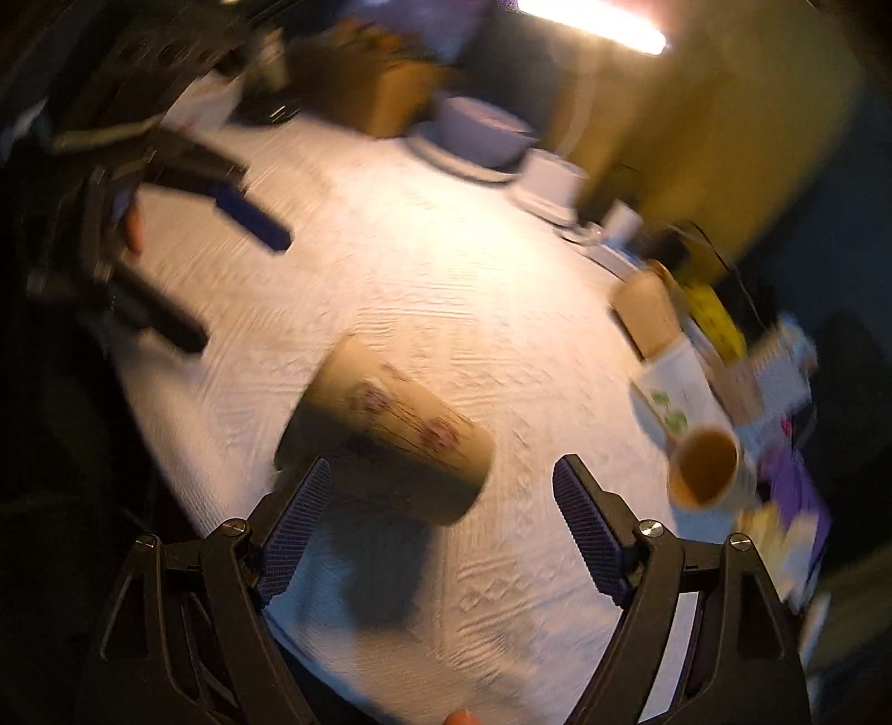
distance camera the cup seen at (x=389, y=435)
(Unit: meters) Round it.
0.13 meters

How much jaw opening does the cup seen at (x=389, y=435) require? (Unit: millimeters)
56 millimeters

